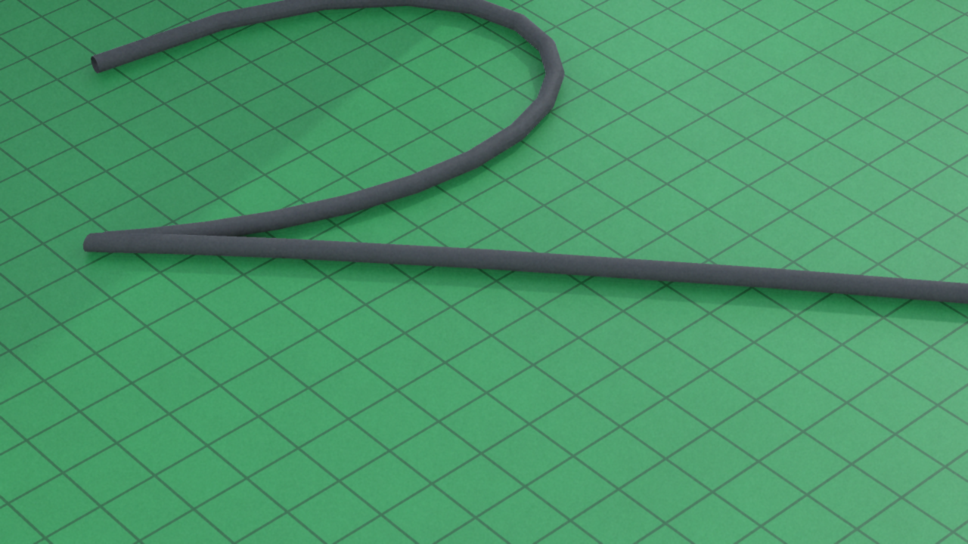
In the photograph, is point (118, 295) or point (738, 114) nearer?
point (118, 295)

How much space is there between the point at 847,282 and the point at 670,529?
0.261ft

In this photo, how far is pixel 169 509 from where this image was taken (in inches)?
19.01

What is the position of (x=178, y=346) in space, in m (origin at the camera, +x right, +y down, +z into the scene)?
(-0.062, 0.015, 0.520)

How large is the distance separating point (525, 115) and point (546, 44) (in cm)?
2.9

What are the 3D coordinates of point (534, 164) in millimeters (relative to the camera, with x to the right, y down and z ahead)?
(11, -24, 568)

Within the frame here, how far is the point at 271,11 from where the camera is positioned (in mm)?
613

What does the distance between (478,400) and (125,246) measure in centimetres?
8.9

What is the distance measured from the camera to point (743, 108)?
584 mm

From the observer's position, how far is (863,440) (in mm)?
495

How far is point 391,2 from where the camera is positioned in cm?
61.7

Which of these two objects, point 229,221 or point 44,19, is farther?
point 44,19

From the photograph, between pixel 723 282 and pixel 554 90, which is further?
pixel 554 90

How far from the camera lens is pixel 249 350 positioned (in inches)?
20.44

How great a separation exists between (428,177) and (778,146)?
80 mm

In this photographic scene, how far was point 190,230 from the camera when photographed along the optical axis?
0.544 metres

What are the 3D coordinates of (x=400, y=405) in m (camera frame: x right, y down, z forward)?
(-0.017, 0.026, 0.505)

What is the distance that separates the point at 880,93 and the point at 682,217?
6.7cm

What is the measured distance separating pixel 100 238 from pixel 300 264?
4.3 centimetres

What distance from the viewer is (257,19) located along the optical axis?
61.2 centimetres

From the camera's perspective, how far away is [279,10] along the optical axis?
613 mm
